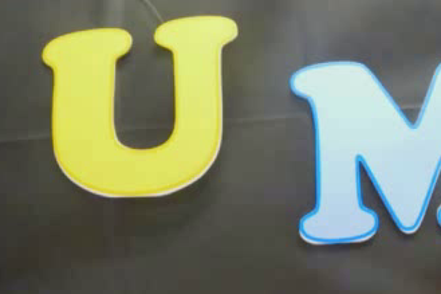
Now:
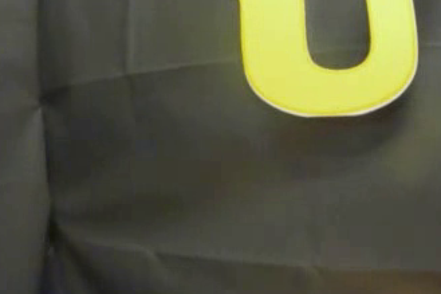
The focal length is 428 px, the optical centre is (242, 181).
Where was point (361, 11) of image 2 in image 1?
[169, 87]
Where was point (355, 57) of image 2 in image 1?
[160, 136]
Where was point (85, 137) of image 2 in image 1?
out of view
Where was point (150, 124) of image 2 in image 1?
out of view
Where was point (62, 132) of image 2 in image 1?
out of view
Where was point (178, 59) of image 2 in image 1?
out of view
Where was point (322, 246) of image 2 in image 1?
out of view
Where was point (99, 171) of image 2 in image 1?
out of view
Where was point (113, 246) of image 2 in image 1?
out of view
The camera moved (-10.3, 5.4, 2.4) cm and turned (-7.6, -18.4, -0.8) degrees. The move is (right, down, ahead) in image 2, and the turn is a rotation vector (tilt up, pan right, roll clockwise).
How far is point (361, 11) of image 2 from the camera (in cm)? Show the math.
Match in image 1: (169, 87)
Lens distortion: too large to triangulate
Depth ≈ 70.5 cm
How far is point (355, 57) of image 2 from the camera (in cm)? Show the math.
Match in image 1: (160, 136)
Lens distortion: too large to triangulate
Depth ≈ 71.8 cm
